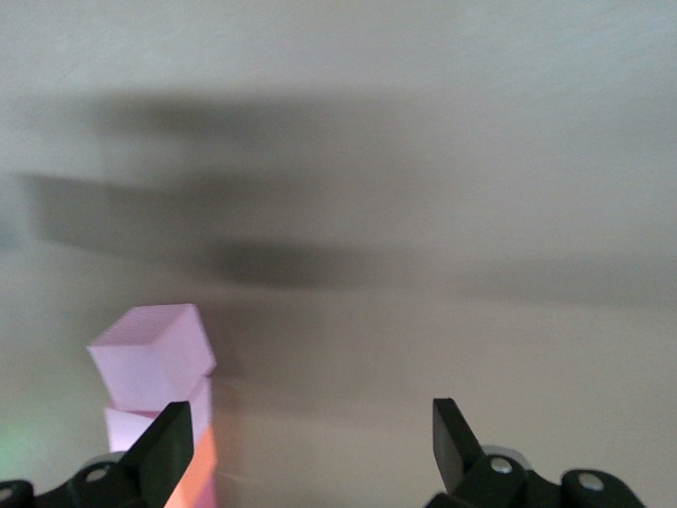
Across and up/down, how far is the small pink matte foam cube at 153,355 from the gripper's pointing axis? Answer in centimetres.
left by 12.0; down by 2.4
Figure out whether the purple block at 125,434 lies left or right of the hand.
left
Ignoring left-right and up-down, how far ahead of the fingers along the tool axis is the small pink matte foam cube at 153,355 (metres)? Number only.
0.122
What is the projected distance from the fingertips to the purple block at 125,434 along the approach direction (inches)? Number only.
5.9
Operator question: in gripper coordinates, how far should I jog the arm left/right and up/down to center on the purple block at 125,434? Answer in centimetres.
left by 15.9; down by 10.0
